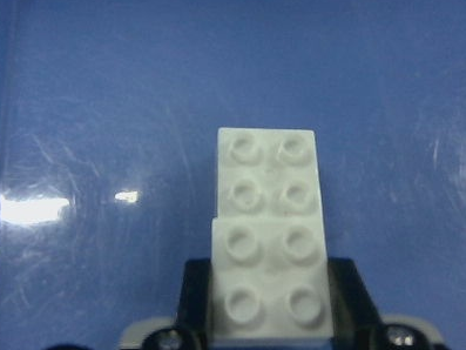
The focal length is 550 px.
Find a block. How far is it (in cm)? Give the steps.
Location: (267, 228)
Edge pixels: (266, 129), (273, 344)
Apparent span = sqrt((273 - 266)**2 + (344 - 129)**2) = 215 px
Physical span ~ 6.4 cm
Distance from the camera = focal length * physical span / apparent span = 550 * 6.4 / 215 = 16.4 cm
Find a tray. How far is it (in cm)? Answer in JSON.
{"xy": [100, 25], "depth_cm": 22.3}
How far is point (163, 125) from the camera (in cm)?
20.0
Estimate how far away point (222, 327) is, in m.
0.140
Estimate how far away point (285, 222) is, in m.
0.156
